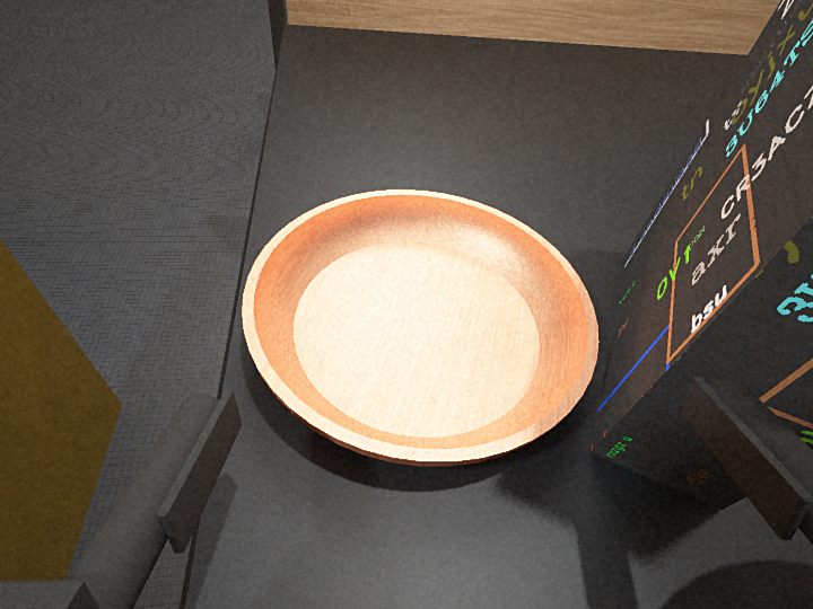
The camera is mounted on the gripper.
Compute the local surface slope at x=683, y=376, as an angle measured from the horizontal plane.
About 90 deg.
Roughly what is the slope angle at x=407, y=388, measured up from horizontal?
About 0 deg.
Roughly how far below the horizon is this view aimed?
About 48 deg.
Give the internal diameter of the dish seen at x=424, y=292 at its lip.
About 4.7 inches.
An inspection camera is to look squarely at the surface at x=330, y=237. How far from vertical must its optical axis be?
About 50 deg.
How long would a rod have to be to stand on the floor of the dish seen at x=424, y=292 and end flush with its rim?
About 0.7 inches.
